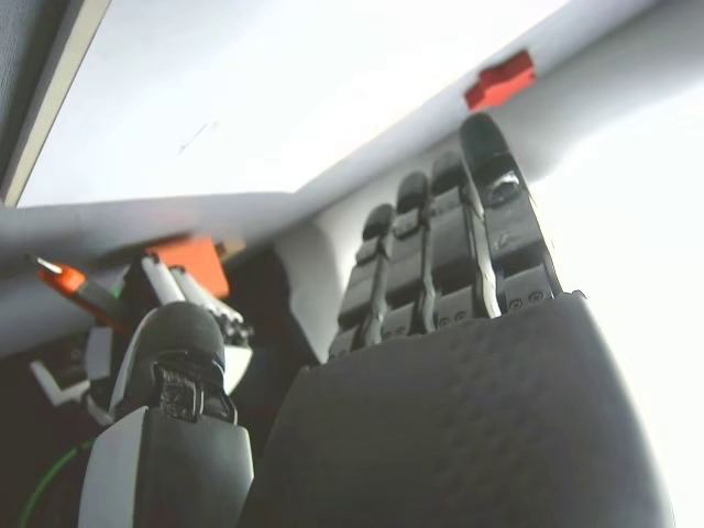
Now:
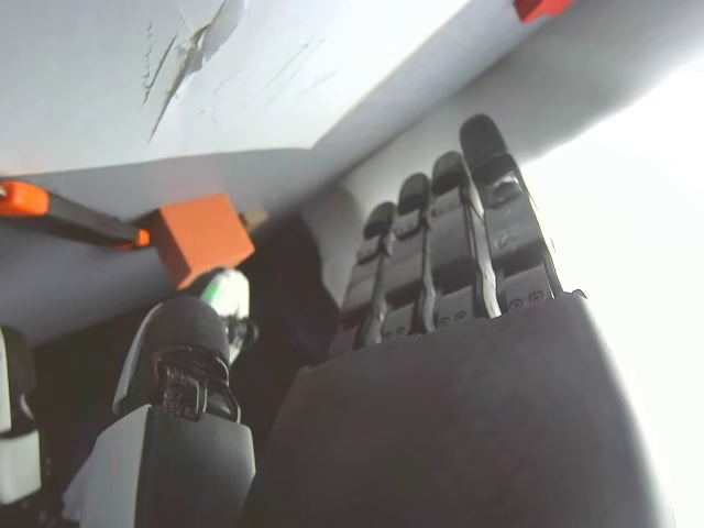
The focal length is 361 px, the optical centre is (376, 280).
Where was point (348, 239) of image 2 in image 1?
[317, 270]
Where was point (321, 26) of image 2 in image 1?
[318, 113]
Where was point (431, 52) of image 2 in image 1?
[399, 127]
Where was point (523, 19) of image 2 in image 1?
[471, 107]
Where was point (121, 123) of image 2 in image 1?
[152, 171]
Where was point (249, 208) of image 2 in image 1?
[229, 238]
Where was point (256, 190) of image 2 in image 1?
[240, 224]
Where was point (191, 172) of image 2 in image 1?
[191, 207]
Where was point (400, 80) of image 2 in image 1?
[374, 145]
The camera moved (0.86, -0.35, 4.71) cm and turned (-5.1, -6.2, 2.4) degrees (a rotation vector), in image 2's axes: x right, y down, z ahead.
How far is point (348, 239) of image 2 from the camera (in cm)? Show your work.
Same point in image 1: (317, 270)
Lens distortion: small
Corrected for the turn = (317, 270) rotated by (5.1, 6.2, -2.4) degrees = (355, 240)
Shift in x = 355 - 348 = 7 px, too small to triangulate
Depth ≈ 52.4 cm
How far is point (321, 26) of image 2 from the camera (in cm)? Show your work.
Same point in image 1: (318, 113)
Lens distortion: small
Corrected for the turn = (318, 113) rotated by (5.1, 6.2, -2.4) degrees = (348, 77)
Shift in y = 77 - 26 = 51 px
Pixels from centre = 77 - 280 = -203 px
Depth = (focal length * move down - pixels from centre * move ahead) / shift = (361 * (-0.35) - (-203) * 4.71) / 51 = (-126.35 - (-956.13)) / 51 = 829.78 / 51 = 16.3 cm
